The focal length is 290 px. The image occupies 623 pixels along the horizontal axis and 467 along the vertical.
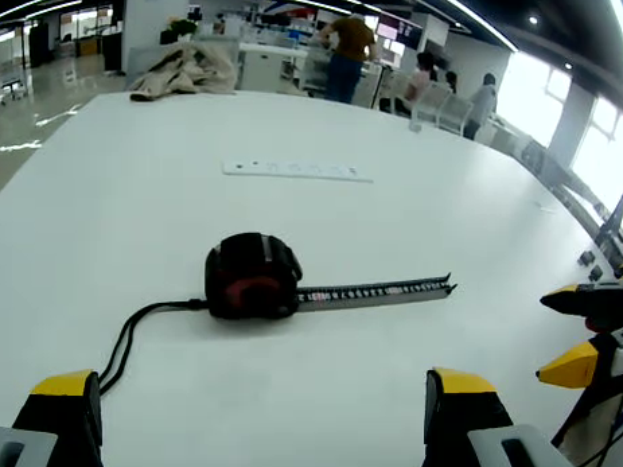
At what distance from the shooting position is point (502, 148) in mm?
4005

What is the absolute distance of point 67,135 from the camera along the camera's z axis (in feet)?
1.55

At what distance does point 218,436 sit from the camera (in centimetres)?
18.0

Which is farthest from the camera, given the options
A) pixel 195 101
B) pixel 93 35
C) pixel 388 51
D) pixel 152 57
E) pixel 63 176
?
pixel 93 35

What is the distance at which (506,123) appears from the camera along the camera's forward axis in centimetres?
401.1

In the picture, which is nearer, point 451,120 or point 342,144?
point 342,144

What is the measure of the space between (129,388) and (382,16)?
3890 millimetres

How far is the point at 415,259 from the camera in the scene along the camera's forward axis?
1.364 ft

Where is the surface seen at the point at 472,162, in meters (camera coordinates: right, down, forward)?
(0.646, -0.277, 0.981)

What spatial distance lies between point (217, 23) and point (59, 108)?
327.2 centimetres

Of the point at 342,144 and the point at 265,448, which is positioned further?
the point at 342,144

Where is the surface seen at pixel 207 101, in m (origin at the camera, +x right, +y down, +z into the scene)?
(-0.303, -0.402, 0.761)

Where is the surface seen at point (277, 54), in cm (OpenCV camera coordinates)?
(-31.2, -196.2, 269.0)

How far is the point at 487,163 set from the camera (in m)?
1.06

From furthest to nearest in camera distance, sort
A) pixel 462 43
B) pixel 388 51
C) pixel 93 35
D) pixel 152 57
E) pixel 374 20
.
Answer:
pixel 462 43 > pixel 93 35 > pixel 388 51 > pixel 374 20 > pixel 152 57

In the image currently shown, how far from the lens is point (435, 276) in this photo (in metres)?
0.40

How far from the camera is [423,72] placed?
2.60 meters

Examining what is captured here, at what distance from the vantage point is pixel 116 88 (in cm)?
305.3

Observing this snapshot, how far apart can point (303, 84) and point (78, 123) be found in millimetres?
2905

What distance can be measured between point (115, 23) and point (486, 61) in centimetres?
734.2

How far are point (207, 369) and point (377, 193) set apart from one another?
43.1 centimetres

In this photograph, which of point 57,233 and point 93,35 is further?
point 93,35

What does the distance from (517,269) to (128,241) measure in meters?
0.69
